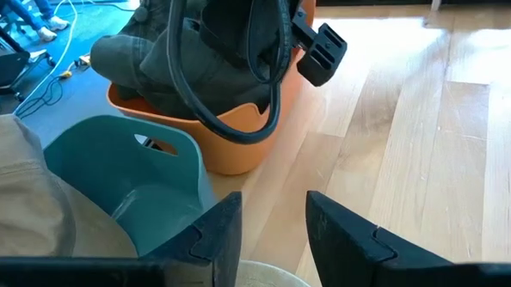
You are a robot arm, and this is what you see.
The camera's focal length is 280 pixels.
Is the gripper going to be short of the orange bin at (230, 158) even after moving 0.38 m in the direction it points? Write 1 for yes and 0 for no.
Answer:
0
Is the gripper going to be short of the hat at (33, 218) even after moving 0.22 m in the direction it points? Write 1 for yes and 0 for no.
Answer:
0
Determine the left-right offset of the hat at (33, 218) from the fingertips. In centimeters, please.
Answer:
18.1 cm left
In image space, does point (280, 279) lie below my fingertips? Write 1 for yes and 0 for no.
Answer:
1
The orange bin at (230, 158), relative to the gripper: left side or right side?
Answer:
Left
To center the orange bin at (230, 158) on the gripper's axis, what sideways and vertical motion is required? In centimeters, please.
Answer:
2.5 cm left / 5.2 cm down
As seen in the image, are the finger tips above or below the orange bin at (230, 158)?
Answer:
Below
